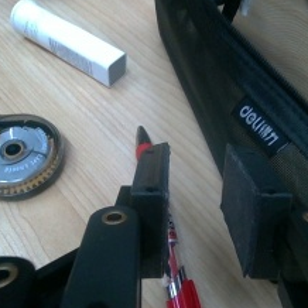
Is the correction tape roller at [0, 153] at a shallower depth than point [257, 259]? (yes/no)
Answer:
no
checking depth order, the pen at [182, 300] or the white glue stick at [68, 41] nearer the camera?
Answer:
the pen
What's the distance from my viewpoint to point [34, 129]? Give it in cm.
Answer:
approximately 17.1 centimeters
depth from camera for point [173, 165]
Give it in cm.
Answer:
approximately 17.7 centimeters
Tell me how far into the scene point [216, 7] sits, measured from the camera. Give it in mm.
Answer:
approximately 123 millimeters
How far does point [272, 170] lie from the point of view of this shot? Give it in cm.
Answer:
approximately 8.6 centimeters
